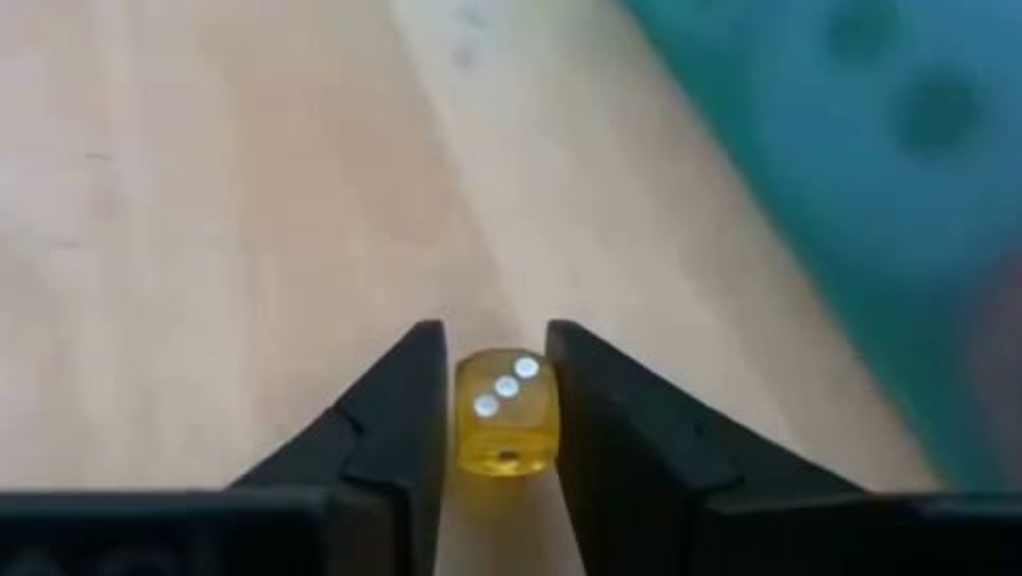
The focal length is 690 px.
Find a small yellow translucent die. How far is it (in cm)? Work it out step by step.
Position in the image: (502, 418)
Endpoints: (507, 350), (507, 477)
Apparent span = 477 − 350 = 127 px
Physical span ≈ 1.7 cm
Distance from the camera = focal length × physical span ÷ apparent span = 690 × 1.7 ÷ 127 = 9.2 cm
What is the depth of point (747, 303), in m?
0.14
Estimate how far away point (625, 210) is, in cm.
15.0
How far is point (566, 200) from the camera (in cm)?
14.7
